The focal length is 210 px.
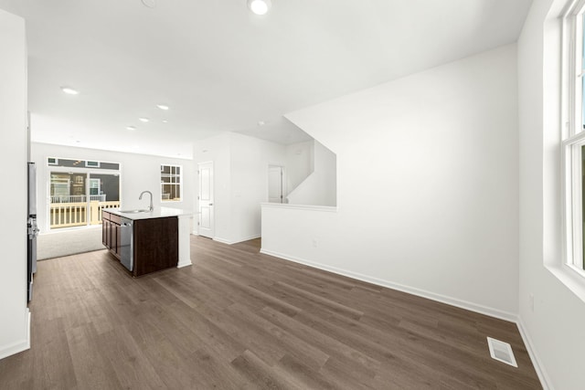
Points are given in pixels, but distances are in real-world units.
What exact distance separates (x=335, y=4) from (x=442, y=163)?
6.47 feet

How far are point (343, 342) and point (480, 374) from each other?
96 centimetres

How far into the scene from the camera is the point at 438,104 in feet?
8.10

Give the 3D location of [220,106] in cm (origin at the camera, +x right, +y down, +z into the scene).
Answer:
(-123, -151, 359)

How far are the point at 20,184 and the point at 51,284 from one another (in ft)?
6.74

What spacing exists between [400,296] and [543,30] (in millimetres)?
2686

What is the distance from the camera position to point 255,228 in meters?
5.81

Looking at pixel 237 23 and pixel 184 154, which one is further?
pixel 184 154

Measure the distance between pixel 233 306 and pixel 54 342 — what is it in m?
1.48

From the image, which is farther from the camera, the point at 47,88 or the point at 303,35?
the point at 47,88

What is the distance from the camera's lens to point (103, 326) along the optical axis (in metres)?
2.00

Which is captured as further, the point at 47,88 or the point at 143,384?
the point at 47,88

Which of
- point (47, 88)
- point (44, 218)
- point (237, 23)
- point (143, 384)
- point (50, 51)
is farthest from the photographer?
point (44, 218)

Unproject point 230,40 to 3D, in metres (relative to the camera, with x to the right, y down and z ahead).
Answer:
(-0.60, -1.49, 2.03)

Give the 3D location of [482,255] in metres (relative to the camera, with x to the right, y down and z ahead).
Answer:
(2.01, 0.64, 2.23)

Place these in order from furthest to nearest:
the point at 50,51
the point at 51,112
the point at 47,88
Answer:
the point at 51,112 > the point at 47,88 > the point at 50,51

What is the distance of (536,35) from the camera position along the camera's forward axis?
160 cm

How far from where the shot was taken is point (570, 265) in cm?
134

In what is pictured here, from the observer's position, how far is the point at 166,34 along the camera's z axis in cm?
193

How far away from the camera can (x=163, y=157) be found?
342 inches

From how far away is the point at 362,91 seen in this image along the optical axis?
3043 millimetres

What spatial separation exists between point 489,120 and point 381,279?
7.31 feet

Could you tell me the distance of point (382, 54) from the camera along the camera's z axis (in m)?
2.25
